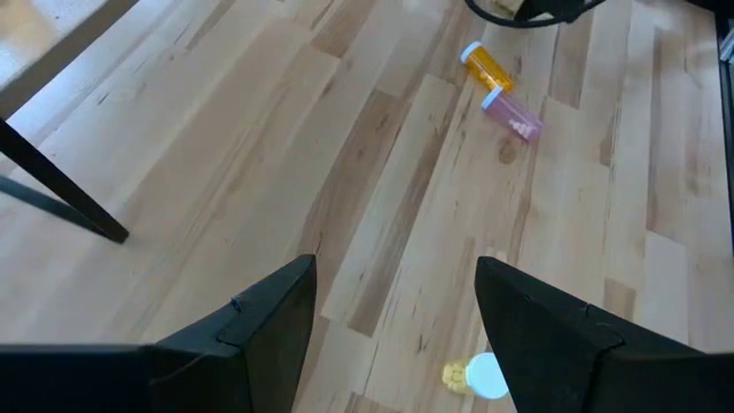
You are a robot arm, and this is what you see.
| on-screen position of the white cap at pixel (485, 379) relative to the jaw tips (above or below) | Below. |
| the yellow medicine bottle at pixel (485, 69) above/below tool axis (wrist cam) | 2.4 in up. |
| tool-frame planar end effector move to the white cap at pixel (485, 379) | 2.4 in right, 4.7 in down. |
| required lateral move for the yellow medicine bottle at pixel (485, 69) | Right. |
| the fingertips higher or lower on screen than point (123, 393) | Higher. |
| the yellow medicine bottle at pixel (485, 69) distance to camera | 15.8 in. |
